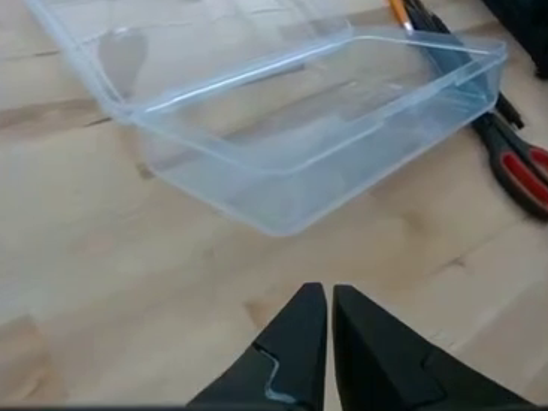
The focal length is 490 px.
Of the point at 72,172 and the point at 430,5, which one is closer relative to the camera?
the point at 72,172

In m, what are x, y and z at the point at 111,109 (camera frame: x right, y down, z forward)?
(-0.098, -0.058, 0.296)

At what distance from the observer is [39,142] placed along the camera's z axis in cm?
27.0

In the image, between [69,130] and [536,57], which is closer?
[69,130]

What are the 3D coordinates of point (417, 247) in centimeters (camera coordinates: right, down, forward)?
(9.9, 2.9, 33.0)

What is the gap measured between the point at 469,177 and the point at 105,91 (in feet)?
0.907

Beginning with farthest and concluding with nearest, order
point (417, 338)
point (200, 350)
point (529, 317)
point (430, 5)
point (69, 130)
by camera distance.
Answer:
point (430, 5) → point (529, 317) → point (69, 130) → point (200, 350) → point (417, 338)

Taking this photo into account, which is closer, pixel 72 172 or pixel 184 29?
pixel 72 172

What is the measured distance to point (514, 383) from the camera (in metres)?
0.304

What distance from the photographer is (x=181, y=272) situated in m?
0.263

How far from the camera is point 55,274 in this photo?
0.240 meters

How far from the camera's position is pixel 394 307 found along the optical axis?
300 millimetres

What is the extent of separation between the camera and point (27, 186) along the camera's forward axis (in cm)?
25.6

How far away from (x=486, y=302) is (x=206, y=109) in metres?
0.231

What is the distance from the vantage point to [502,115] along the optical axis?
432mm

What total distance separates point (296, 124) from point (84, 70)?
142 mm

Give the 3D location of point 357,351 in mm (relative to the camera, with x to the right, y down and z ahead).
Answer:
(14, 24, 79)

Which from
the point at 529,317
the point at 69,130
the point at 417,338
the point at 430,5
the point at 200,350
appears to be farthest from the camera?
the point at 430,5

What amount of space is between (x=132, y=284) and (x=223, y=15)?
224mm

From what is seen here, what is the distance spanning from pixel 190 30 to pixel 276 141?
0.105 metres

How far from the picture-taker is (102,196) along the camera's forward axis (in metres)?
0.268

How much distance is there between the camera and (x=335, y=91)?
37.4cm
